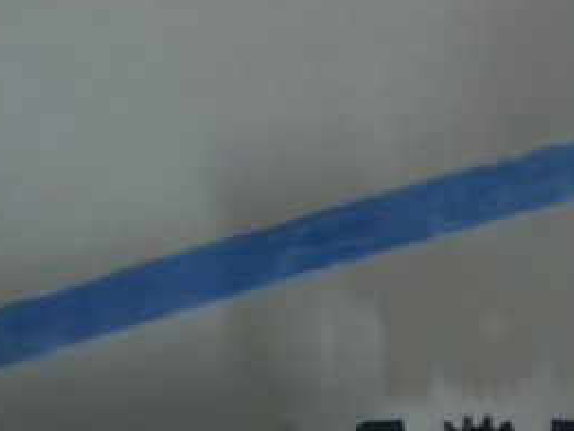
(1) What's the depth to pixel (x=396, y=106)? Round it. Reply in plain English.
Solution: Pixel (x=396, y=106) lies at roughly 17 cm from the camera.
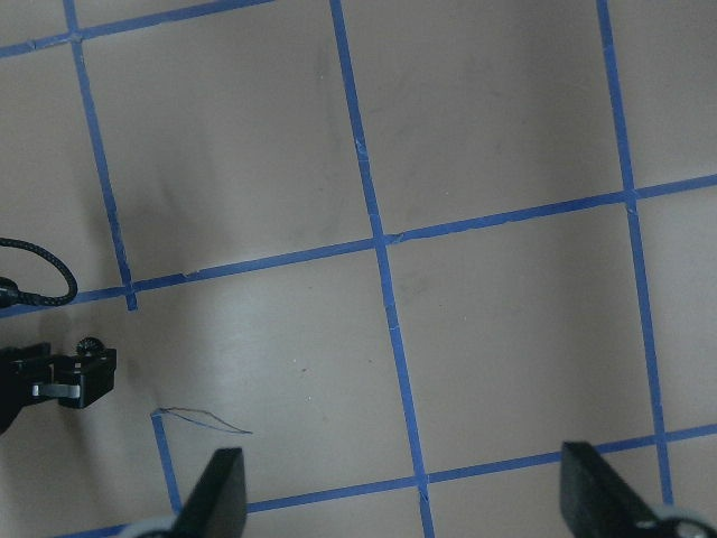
(2) What's the depth to pixel (x=306, y=148)? Round it. Reply in plain English.
Solution: Pixel (x=306, y=148) lies at roughly 49 cm from the camera.
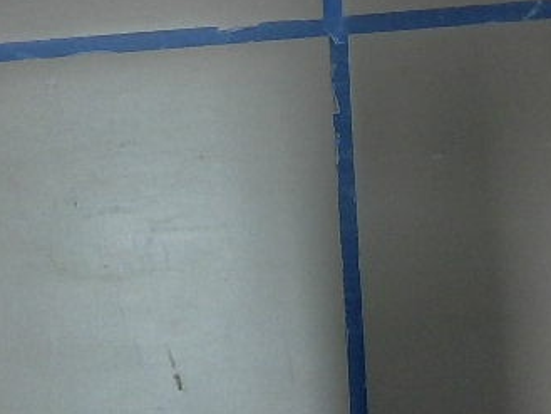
(3) What's the depth to pixel (x=99, y=190)? Round it. Reply in plain English.
Solution: Pixel (x=99, y=190) lies at roughly 43 cm from the camera.
